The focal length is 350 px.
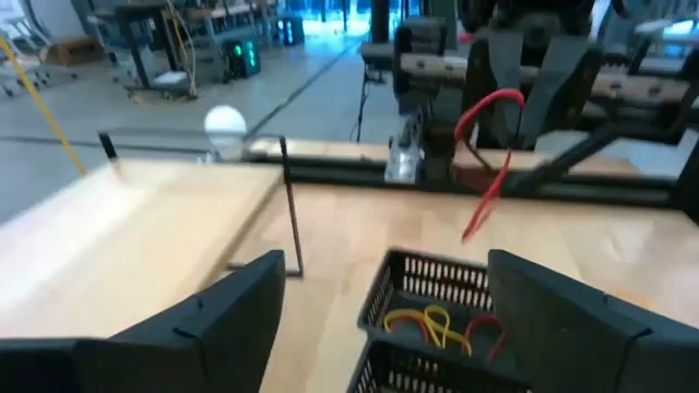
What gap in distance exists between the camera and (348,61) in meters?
5.065

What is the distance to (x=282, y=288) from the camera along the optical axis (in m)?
0.103

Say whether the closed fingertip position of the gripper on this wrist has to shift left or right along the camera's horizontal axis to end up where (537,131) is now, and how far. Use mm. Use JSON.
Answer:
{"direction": "right", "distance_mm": 85}

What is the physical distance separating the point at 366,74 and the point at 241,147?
2.057 feet

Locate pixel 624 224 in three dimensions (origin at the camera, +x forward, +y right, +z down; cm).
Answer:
(49.8, 38.7, 3.5)

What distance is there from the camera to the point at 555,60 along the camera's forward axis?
0.202m

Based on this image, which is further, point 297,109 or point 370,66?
point 297,109

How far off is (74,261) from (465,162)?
0.537m

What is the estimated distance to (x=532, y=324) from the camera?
0.274 feet

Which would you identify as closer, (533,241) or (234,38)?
(533,241)

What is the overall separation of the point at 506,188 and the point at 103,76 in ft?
19.357

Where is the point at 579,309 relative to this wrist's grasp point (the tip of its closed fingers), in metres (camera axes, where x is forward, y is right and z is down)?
(-0.041, 0.034, 0.002)

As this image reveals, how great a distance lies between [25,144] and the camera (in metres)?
3.096

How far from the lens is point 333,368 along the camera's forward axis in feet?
1.085

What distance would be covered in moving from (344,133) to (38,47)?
4.231m

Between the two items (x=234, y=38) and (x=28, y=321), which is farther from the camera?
(x=234, y=38)

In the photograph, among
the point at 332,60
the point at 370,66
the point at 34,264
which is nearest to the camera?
the point at 34,264

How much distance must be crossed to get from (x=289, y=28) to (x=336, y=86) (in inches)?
67.89

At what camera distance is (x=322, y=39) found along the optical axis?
5326mm

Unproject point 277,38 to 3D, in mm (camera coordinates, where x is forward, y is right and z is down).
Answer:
(5210, -1097, -2386)

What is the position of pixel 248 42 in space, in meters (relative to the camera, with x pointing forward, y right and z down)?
(4.512, -1.329, -2.026)

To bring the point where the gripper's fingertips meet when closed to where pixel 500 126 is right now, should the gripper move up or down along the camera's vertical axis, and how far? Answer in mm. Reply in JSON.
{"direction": "up", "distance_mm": 59}

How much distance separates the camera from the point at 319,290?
414 millimetres

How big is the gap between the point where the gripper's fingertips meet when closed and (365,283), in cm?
32.2

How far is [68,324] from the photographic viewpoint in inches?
7.95

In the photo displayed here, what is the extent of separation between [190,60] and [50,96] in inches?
72.33

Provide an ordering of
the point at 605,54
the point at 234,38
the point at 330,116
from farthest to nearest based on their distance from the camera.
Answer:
1. the point at 234,38
2. the point at 330,116
3. the point at 605,54
